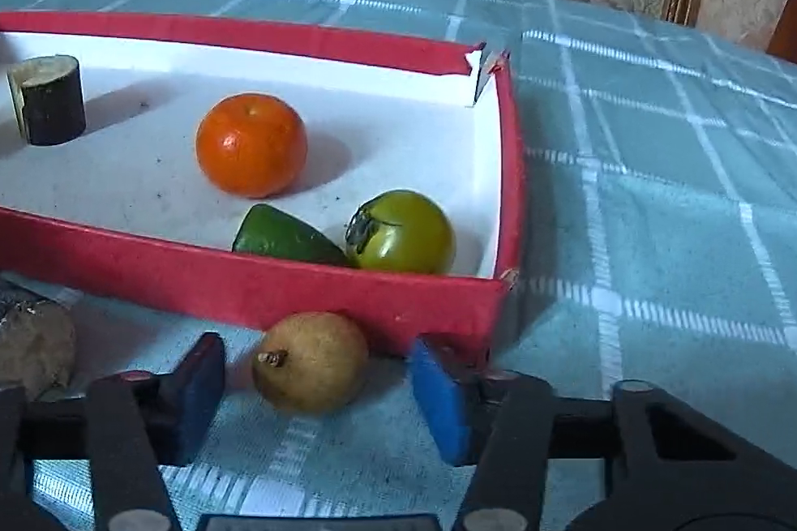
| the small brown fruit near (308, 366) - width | 2.9 cm |
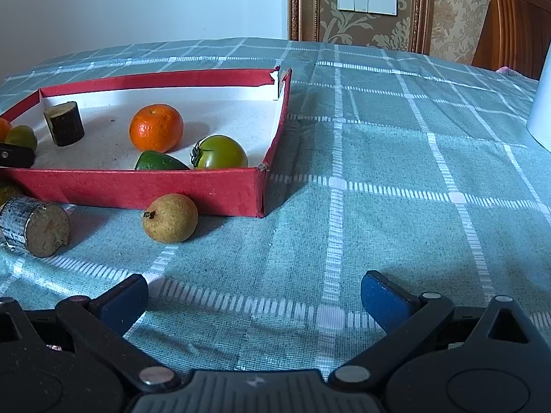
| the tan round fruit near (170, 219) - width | 3.0 cm |
